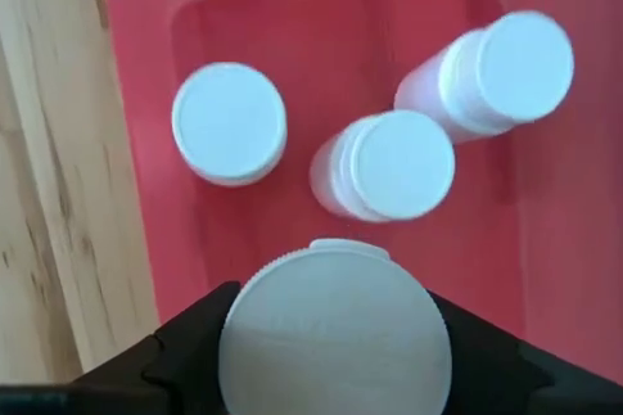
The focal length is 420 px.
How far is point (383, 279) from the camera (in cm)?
8.0
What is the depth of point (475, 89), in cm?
13.8
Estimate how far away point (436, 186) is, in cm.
13.8
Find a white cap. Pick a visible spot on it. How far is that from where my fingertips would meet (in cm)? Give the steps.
Where the fingertips would meet: pixel (329, 307), depth ≈ 11.0 cm
White cap: pixel (229, 123), depth ≈ 13.1 cm
Forward = object depth - fingertip depth = 13.1 - 11.0 = 2.1 cm
Right of the fingertips ≈ -2.9 cm
Down from the fingertips ≈ -5.4 cm
Straight-line distance = √(forward² + right² + down²) = √(2.1² + (-2.9)² + (-5.4)²) = 6.5 cm
